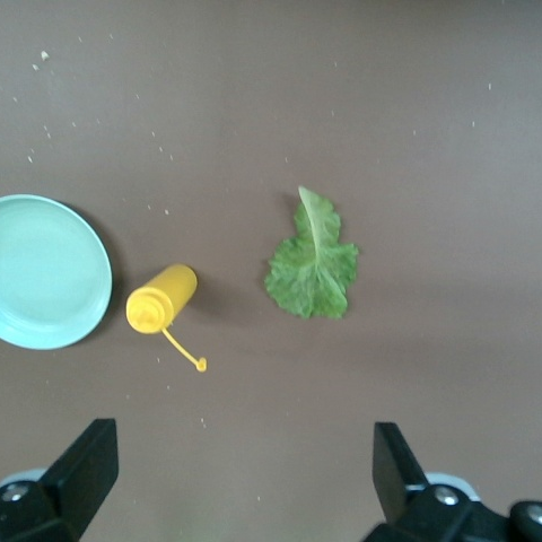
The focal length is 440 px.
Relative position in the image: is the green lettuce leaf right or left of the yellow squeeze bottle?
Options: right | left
right
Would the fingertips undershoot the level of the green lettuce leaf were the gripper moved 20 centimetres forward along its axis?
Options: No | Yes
Yes
